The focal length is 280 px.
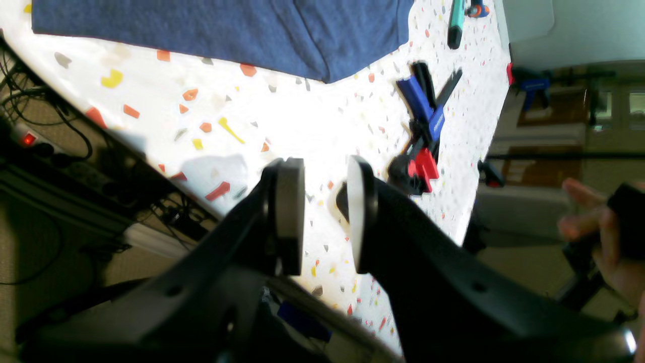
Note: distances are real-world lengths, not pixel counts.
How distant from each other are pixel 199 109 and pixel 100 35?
0.226 ft

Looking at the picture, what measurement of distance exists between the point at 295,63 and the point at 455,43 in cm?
38.3

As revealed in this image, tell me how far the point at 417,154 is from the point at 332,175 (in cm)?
17.3

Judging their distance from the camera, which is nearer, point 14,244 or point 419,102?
point 419,102

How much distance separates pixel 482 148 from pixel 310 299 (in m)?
0.57

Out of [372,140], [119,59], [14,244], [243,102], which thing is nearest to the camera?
[119,59]

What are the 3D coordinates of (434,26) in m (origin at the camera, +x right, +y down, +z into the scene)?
(0.185, -0.259, 0.458)

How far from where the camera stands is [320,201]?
30.7 centimetres

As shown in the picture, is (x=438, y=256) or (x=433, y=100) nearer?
(x=438, y=256)

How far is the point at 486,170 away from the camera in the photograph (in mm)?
640

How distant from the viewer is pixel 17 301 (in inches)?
27.95

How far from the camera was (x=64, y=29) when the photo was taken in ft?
0.50

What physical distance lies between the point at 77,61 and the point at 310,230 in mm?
227

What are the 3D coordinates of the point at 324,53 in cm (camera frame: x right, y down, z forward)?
(0.1, -13.4, 28.8)

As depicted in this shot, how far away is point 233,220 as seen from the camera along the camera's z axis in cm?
7.9

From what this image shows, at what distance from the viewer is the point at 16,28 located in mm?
139

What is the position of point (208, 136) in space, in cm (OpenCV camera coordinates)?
(-8.9, -3.5, 21.5)

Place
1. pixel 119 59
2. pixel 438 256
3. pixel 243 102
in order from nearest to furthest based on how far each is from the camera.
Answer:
pixel 438 256 → pixel 119 59 → pixel 243 102

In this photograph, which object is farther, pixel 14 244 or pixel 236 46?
pixel 14 244

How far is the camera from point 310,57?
0.28 m

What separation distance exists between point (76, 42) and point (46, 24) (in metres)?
0.01

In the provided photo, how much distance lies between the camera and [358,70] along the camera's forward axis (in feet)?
1.09

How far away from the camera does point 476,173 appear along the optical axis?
64.8cm
